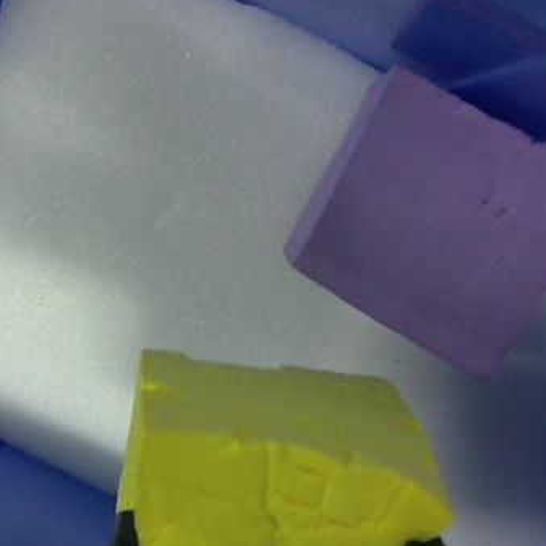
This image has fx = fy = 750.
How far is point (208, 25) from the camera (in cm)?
23.4
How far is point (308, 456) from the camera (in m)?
0.131
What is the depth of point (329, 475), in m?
0.131
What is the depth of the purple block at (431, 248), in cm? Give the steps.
Actual size: about 5.6 cm
Edge pixels: (389, 326), (501, 123)
Size in pixels = sqrt((501 - 389)^2 + (326 - 123)^2) = 232 px
Distance from the camera = focal length * actual size / size in pixels = 750 * 5.6 / 232 = 18.1 cm
